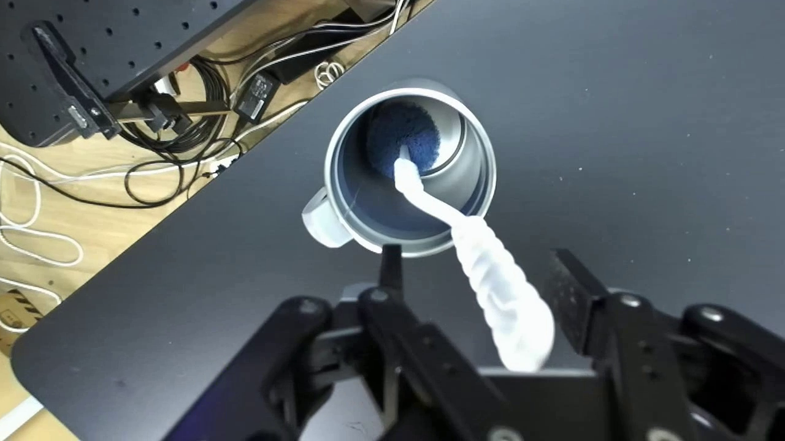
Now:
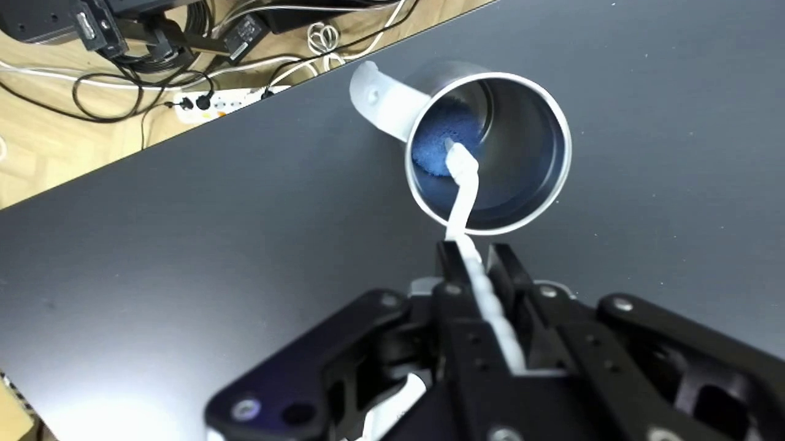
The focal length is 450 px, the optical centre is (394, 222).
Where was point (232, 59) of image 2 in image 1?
[252, 118]
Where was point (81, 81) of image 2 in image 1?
[130, 174]
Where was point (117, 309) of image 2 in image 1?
[178, 374]
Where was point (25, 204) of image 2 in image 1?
[78, 294]
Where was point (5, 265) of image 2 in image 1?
[75, 353]
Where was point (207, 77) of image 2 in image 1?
[235, 141]
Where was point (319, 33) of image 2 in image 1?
[325, 72]
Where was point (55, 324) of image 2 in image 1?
[128, 399]
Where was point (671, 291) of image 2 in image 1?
[741, 235]
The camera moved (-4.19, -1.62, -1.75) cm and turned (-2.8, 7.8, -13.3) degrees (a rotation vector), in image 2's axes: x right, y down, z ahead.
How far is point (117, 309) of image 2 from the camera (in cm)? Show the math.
Match in image 1: (178, 374)
Lens distortion: small
Corrected for the turn = (178, 374) rotated by (2.8, -7.8, 13.3) degrees = (71, 297)
Parallax in x = 71 − 117 = -46 px
Pixels from centre = 71 − 394 = -323 px
Depth = (focal length × move right − pixels from centre × move ahead) ÷ parallax = (450 × (-4.19) − (-323) × (-1.75)) ÷ (-46) = (-1885.5 − 565.25) ÷ (-46) = -2450.75 ÷ (-46) = 53.3 cm
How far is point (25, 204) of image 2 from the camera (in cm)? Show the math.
Match in image 1: (78, 294)
Lens distortion: small
Corrected for the turn = (78, 294) rotated by (2.8, -7.8, 13.3) degrees = (-29, 188)
Parallax in x = -29 − 25 = -54 px
Pixels from centre = -29 − 394 = -423 px
Depth = (focal length × move right − pixels from centre × move ahead) ÷ parallax = (450 × (-4.19) − (-423) × (-1.75)) ÷ (-54) = (-1885.5 − 740.25) ÷ (-54) = -2625.75 ÷ (-54) = 48.6 cm
